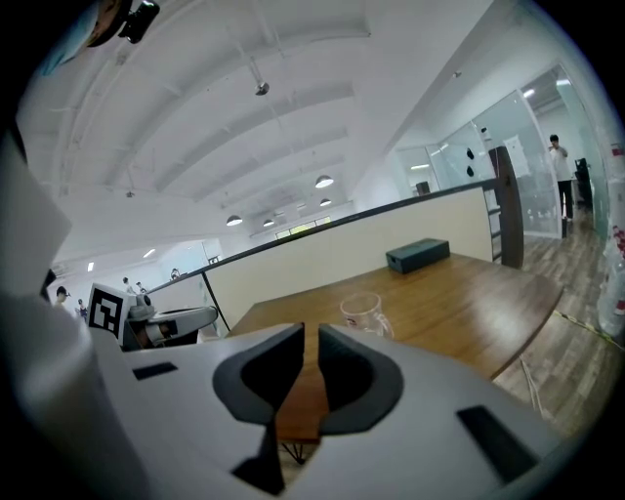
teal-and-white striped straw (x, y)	no teal-and-white striped straw visible
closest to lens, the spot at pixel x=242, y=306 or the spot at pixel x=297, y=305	the spot at pixel x=297, y=305
